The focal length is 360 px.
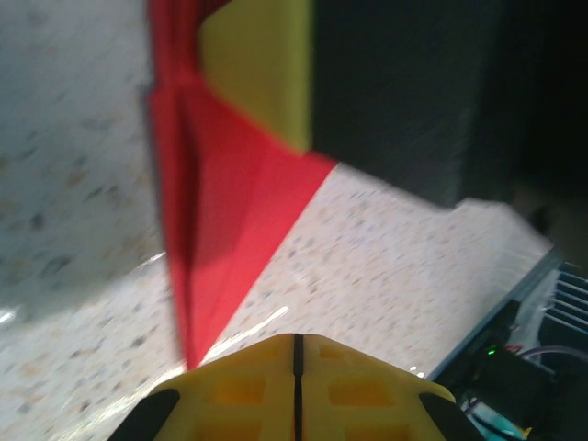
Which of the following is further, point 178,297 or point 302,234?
point 302,234

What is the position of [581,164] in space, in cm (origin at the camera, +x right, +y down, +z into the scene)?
(5.2, -1.0, 6.4)

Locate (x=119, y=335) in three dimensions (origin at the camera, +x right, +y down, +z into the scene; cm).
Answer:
(-5.2, 3.4, 10.6)

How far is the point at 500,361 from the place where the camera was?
358 millimetres

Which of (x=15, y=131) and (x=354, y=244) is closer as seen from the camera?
(x=15, y=131)

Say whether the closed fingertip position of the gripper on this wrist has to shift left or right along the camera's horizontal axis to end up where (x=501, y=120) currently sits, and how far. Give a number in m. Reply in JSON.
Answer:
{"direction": "right", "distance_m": 0.038}

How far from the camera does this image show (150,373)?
0.117 metres

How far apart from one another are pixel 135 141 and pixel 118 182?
11 mm

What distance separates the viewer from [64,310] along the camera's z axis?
93 millimetres

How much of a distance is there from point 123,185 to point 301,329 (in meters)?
0.106

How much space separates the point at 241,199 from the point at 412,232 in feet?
0.406

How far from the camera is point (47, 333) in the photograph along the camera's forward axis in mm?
92

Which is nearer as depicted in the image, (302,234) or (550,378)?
(302,234)

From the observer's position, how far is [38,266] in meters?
0.085

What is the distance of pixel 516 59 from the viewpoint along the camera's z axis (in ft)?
0.201

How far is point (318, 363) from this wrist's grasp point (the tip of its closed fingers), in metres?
0.022

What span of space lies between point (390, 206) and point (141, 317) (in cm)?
12.4

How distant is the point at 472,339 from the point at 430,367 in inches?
3.63

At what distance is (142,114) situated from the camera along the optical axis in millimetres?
89

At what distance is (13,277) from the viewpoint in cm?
8.3

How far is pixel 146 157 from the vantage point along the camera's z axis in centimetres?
9.3

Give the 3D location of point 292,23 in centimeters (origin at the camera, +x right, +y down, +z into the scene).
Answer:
(0.0, -3.5, 6.3)

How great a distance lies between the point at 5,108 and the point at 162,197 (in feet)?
0.128

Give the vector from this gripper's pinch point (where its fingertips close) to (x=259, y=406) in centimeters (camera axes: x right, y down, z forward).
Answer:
(-0.7, -0.3, -3.4)

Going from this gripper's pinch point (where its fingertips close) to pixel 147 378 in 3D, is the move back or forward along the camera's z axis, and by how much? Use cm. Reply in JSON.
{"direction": "forward", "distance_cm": 2.4}

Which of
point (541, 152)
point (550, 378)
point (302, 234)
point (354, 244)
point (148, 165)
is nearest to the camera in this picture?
point (541, 152)

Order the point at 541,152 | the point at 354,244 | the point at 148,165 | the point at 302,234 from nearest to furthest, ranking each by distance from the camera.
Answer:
the point at 541,152 < the point at 148,165 < the point at 302,234 < the point at 354,244
